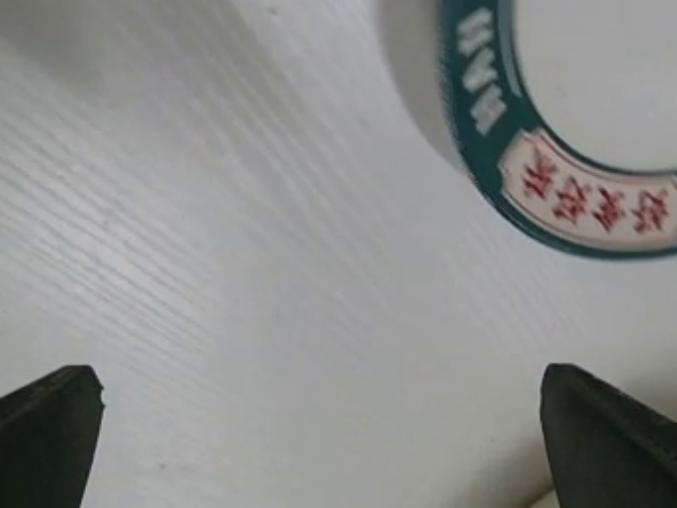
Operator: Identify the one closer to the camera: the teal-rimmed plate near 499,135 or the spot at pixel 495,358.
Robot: The teal-rimmed plate near 499,135.
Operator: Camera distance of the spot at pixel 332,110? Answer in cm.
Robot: ~19.6 cm.
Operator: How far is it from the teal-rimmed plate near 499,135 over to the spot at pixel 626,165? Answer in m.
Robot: ~0.050 m.
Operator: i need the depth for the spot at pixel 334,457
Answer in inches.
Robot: ~11.2 in.
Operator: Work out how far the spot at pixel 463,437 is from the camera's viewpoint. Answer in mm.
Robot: ~299 mm.
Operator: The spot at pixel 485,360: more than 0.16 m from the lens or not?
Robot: Yes.
